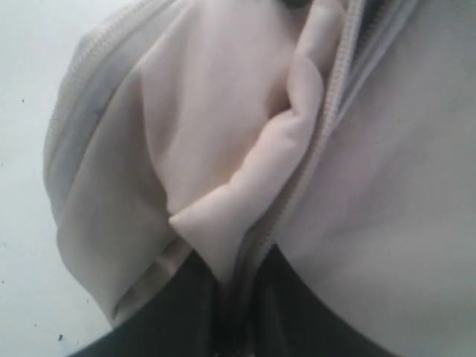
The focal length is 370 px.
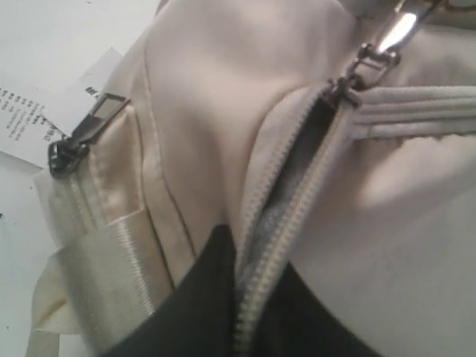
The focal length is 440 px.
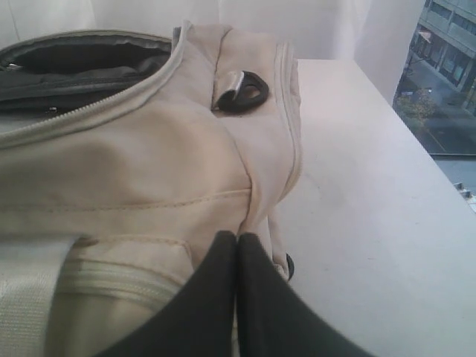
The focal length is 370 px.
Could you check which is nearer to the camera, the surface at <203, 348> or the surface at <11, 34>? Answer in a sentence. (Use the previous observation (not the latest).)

Between the surface at <11, 34> and the surface at <203, 348>, the nearer to the camera turns out to be the surface at <203, 348>.

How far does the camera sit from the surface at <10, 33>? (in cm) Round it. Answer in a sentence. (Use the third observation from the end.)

Along the camera's viewing axis, the surface at <10, 33> is 25 centimetres out.

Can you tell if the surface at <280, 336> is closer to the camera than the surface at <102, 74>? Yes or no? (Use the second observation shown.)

yes

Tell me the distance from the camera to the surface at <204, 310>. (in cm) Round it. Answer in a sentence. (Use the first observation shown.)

The surface at <204, 310> lies at roughly 7 centimetres from the camera.

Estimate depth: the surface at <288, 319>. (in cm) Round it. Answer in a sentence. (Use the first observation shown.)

Seen from the camera, the surface at <288, 319> lies at a depth of 7 centimetres.

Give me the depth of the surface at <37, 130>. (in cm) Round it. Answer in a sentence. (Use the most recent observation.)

The distance from the camera to the surface at <37, 130> comes out to 15 centimetres.

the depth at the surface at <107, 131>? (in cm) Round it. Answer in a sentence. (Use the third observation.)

The scene depth at the surface at <107, 131> is 17 centimetres.

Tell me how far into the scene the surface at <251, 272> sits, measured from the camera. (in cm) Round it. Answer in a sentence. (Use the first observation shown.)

From where the picture was taken, the surface at <251, 272> is about 9 centimetres away.

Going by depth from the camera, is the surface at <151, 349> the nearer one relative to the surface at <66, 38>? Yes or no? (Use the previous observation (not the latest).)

yes

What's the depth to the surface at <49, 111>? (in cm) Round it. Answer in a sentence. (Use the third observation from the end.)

The surface at <49, 111> sits 24 centimetres from the camera.

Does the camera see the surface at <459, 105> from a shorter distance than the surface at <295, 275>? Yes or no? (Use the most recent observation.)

no

